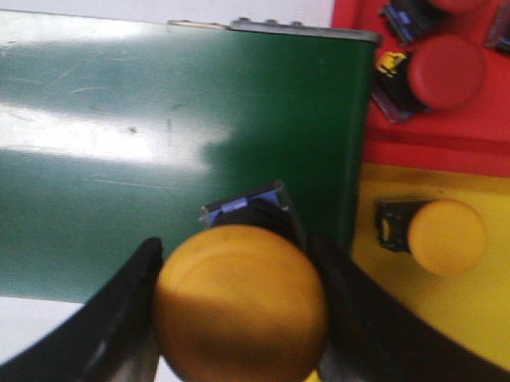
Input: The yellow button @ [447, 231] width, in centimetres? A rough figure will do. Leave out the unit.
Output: 4
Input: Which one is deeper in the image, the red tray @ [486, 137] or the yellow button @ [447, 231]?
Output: red tray
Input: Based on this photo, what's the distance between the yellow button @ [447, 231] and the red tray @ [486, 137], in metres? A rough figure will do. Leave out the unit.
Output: 0.11
